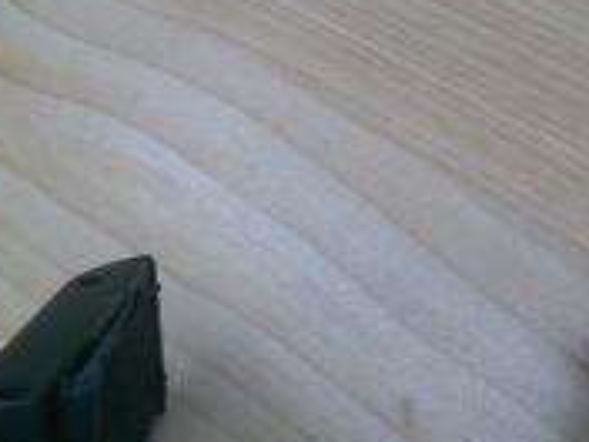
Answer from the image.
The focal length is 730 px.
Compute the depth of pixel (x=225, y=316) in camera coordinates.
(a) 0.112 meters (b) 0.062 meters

a

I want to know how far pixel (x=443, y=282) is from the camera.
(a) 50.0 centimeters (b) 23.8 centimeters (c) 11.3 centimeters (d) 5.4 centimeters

c

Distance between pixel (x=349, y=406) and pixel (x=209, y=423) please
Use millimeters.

20 millimeters

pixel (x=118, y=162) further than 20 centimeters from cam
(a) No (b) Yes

a

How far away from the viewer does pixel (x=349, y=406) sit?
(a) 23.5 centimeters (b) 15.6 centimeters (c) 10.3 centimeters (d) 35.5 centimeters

c

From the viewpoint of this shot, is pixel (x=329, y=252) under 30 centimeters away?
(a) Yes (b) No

a

